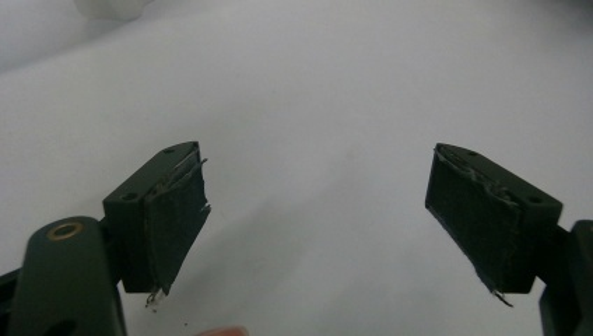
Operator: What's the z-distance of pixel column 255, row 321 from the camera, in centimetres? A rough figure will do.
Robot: About 11 centimetres from the camera.
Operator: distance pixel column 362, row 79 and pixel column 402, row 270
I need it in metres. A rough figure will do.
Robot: 0.12 metres or so.
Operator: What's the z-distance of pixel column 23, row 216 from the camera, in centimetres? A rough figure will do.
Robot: About 12 centimetres from the camera.
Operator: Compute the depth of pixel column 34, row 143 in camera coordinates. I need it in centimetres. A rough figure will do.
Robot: About 14 centimetres.
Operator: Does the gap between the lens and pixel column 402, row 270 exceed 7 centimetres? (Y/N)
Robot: Y.
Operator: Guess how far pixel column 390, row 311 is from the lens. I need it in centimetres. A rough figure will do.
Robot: About 12 centimetres.
